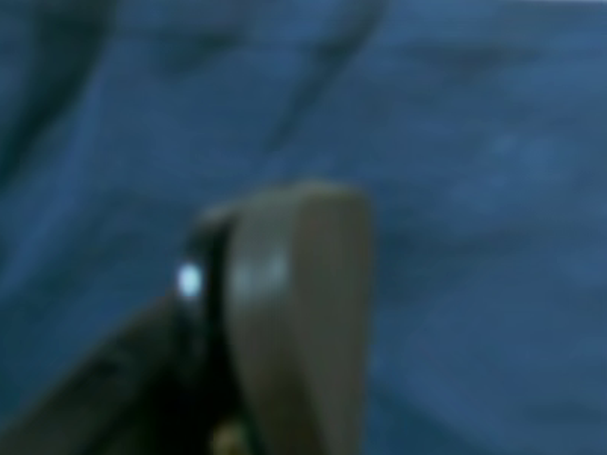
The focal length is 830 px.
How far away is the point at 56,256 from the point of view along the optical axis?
0.21m

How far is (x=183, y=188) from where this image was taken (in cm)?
20.7

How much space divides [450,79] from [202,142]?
0.06m

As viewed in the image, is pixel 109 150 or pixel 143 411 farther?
pixel 109 150

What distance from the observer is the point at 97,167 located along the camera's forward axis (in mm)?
210

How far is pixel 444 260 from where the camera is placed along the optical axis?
0.19 meters

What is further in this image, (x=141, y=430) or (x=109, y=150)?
(x=109, y=150)

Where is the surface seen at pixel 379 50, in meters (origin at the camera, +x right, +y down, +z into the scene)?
(0.018, -0.041, 0.198)

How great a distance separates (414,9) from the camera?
195mm

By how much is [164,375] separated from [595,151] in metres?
0.13

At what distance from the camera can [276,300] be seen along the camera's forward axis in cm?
8.7

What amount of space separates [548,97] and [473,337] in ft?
0.19

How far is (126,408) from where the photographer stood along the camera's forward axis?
82 mm

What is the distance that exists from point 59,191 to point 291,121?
2.17 inches

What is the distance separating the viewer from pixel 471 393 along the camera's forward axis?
0.18m

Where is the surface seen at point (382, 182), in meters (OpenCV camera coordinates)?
(0.019, -0.011, 0.198)

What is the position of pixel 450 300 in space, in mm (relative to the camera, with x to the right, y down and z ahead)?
(34, 17, 188)

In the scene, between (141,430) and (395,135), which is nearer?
(141,430)

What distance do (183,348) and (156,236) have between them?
0.12m

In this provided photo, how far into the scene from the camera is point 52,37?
0.698 feet

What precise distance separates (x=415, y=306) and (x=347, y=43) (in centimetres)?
6.3
